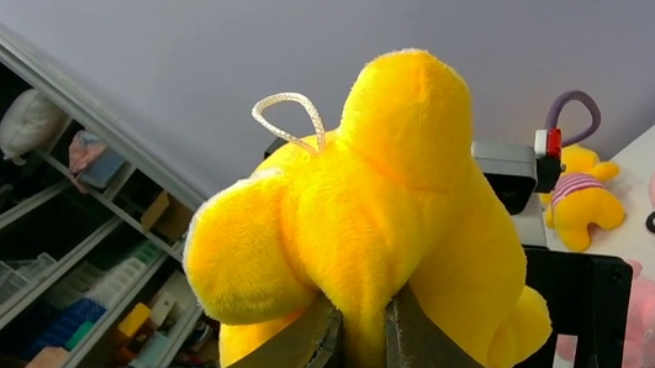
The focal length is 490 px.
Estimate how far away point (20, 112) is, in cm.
206.2
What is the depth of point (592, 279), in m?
0.27
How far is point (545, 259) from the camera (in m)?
0.28
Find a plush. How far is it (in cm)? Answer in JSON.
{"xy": [380, 203], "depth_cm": 11.7}
